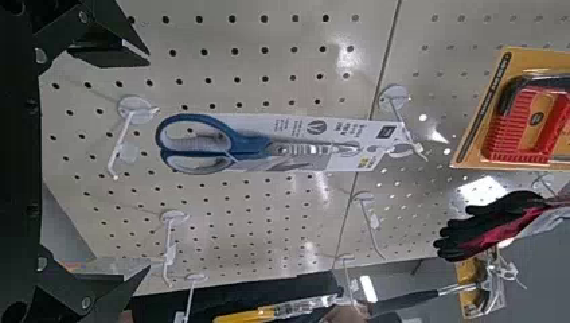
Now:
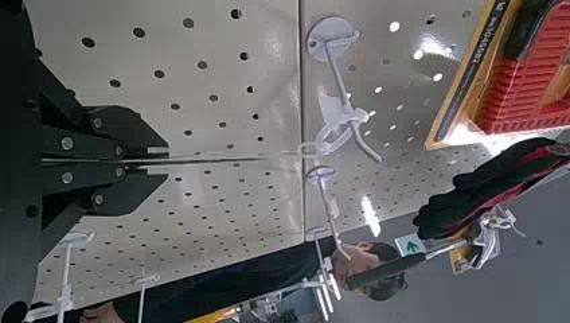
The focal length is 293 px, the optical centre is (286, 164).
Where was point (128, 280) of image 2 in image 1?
[183, 274]
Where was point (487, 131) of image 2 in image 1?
[489, 157]
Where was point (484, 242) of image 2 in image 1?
[490, 288]
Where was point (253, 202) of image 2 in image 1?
[307, 213]
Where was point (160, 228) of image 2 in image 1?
[234, 222]
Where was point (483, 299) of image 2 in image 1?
out of view
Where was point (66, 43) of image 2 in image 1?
[254, 77]
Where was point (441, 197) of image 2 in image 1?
[458, 222]
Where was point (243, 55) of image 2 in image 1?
[342, 99]
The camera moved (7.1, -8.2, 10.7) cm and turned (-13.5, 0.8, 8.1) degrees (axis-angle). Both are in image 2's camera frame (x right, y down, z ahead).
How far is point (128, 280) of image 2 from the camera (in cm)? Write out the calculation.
Same point in image 1: (183, 274)
Lens distortion: small
Corrected for the turn = (183, 274) rotated by (13.5, -0.8, -8.1) degrees = (196, 214)
Parallax in x = 196 - 128 = 68 px
Pixels from centre = 196 - 286 = -90 px
Depth = (focal length * move right - pixels from centre * move ahead) / parallax = (293 * 7.1 - (-90) * 10.7) / 68 = (2080.3 - (-963)) / 68 = 3043.3 / 68 = 44.8 cm
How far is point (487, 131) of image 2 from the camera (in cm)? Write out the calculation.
Same point in image 1: (489, 157)
Lens distortion: small
Corrected for the turn = (489, 157) rotated by (13.5, -0.8, -8.1) degrees = (484, 57)
Parallax in y = 57 - 131 = -74 px
Pixels from centre = 57 - 164 = -107 px
Depth = (focal length * move down - pixels from centre * move ahead) / parallax = (293 * (-8.2) - (-107) * 10.7) / (-74) = (-2402.6 - (-1144.9)) / (-74) = -1257.7 / (-74) = 17.0 cm
